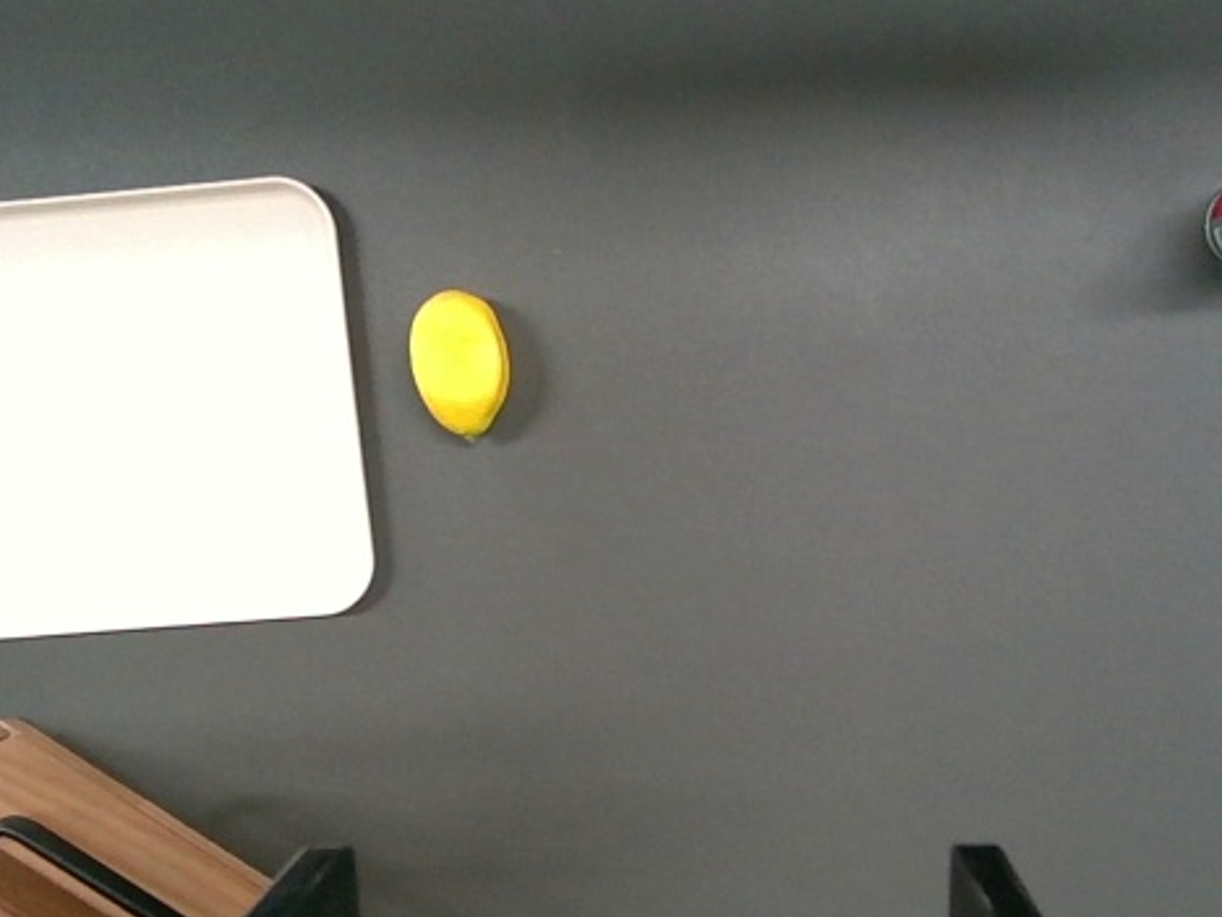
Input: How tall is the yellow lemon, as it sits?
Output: 35 millimeters
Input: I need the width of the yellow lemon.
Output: 57 millimeters
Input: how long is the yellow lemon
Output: 85 millimeters
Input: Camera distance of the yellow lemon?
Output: 595 millimeters
